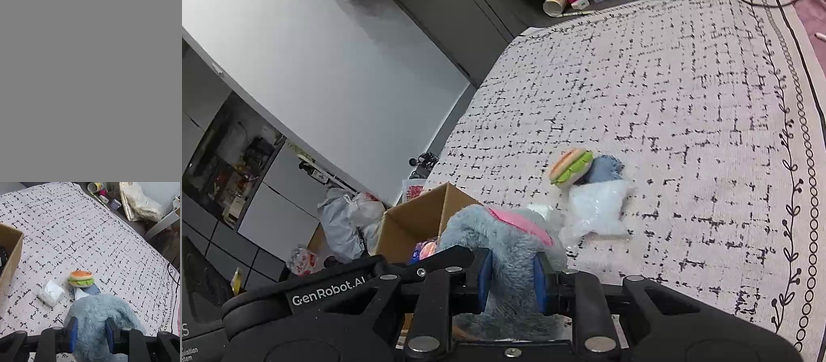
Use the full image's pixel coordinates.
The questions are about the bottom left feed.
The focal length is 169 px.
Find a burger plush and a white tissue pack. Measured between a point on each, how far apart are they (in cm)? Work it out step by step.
Burger plush: pixel (81, 278), depth ≈ 34.7 cm
White tissue pack: pixel (52, 293), depth ≈ 31.8 cm
Gap in the image plane ≈ 6.1 cm
Depth gap = 34.7 - 31.8 = 2.9 cm
Total distance = √(gap in the image plane² + depth gap²) = √(6.1² + 2.9²) = 6.8 cm
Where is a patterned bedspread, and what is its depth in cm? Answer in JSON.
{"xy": [71, 221], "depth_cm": 52.6}
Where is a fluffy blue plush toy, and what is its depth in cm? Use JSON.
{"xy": [96, 311], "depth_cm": 15.3}
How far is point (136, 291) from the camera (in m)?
0.478
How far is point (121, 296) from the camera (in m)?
0.435
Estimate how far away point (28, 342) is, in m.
0.088
